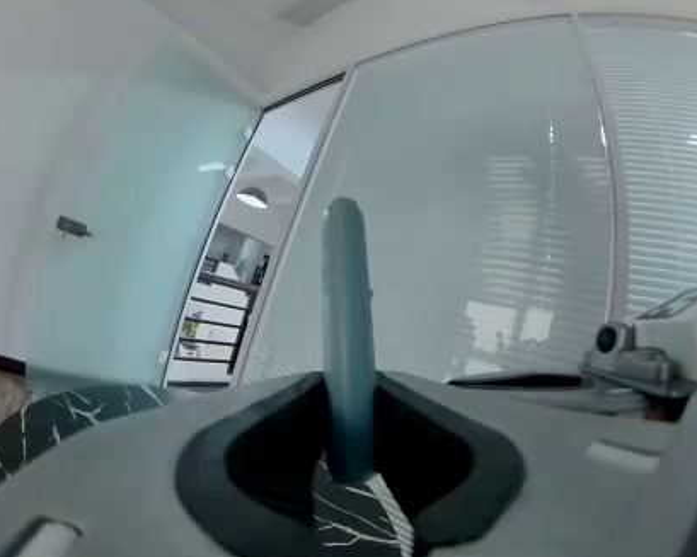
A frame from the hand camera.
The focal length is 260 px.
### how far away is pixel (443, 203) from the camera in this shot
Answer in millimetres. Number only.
720

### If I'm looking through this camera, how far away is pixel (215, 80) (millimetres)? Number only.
1385

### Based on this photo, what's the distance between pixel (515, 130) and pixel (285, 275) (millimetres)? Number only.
968

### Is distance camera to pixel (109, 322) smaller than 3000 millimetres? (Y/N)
Y

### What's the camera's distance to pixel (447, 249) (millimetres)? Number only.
689

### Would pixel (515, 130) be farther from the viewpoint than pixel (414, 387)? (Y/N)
Y

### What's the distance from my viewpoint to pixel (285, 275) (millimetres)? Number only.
1028

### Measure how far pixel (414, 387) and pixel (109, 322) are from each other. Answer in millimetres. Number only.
1912

